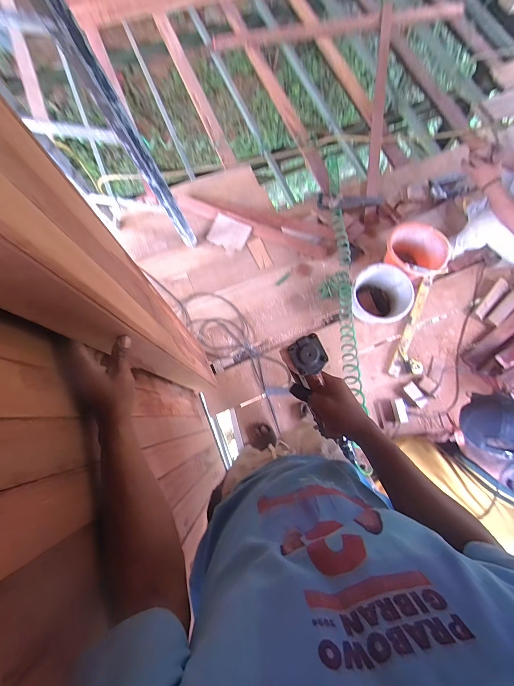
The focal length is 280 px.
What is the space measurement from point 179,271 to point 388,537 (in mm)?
1523

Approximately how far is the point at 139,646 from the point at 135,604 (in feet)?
0.243

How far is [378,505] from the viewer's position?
39.8 cm

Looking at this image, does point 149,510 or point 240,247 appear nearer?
point 149,510

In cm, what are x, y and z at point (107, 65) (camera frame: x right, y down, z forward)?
(-94.9, -175.5, 180.1)

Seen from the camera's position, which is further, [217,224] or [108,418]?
[217,224]

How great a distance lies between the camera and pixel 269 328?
1.497 m

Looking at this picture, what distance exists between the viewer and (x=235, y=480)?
1.828 feet

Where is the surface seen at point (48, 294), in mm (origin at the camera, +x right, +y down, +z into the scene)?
(-210, -49, 287)

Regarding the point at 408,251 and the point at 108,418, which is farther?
the point at 408,251

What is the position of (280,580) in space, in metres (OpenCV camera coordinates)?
(0.019, 0.192, 0.230)

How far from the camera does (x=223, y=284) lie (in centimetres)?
153.5

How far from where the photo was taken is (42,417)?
0.325 meters

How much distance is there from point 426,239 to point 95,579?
1.639 meters

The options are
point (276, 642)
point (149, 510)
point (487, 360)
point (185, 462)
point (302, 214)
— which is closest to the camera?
point (276, 642)

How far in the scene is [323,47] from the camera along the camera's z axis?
1728 mm

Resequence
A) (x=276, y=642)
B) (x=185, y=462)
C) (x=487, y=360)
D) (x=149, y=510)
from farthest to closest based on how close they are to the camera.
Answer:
1. (x=487, y=360)
2. (x=185, y=462)
3. (x=149, y=510)
4. (x=276, y=642)

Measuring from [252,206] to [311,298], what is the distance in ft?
2.084

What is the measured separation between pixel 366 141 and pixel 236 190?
0.779 meters

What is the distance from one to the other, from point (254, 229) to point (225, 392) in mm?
901

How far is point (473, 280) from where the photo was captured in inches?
57.17

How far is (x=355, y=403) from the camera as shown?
0.466m

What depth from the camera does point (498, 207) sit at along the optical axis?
1.050 meters
